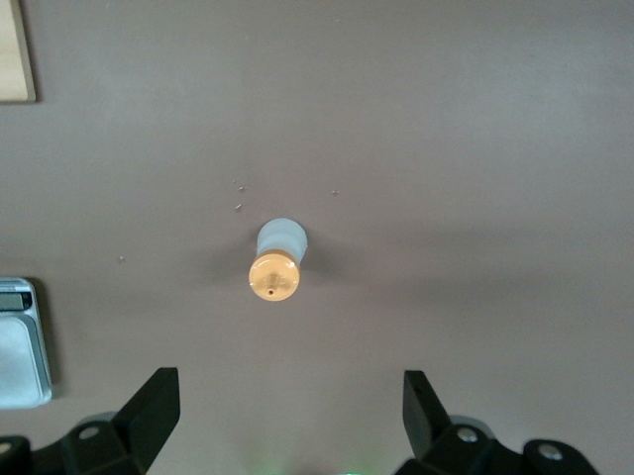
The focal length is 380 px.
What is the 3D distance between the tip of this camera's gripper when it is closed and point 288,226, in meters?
0.377

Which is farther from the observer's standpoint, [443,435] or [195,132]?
[195,132]

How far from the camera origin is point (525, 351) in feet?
2.009

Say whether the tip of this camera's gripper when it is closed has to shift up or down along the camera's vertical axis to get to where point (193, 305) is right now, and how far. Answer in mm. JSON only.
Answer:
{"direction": "down", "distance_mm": 40}

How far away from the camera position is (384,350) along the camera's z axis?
1.985 feet

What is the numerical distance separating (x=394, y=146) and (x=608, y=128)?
30.3 centimetres

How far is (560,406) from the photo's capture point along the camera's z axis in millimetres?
639

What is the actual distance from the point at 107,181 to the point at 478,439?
563mm

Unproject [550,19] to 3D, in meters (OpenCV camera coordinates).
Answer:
(0.303, -0.289, 0.498)

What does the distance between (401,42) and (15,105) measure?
0.518m

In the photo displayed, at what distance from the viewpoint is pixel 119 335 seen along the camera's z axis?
0.586 m

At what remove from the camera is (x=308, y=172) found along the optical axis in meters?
0.536

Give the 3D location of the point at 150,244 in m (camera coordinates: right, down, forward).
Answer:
(-0.246, 0.009, 0.554)

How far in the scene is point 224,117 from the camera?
1.691 feet

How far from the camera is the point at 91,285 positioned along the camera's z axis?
0.566 m

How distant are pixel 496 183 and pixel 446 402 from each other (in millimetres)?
363

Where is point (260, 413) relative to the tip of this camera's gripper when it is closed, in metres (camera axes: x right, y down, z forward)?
(-0.087, 0.226, 0.462)

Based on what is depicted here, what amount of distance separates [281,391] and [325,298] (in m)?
0.175

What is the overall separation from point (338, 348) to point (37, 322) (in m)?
0.448

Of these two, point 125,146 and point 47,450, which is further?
point 125,146

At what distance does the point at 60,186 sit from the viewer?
1.742 feet

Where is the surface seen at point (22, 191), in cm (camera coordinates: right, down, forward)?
(-41.6, -6.7, 53.1)

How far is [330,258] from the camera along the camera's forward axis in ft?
1.860

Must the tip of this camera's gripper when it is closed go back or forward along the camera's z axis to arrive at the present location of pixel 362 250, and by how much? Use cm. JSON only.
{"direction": "forward", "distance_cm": 40.2}

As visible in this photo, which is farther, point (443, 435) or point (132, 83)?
point (132, 83)
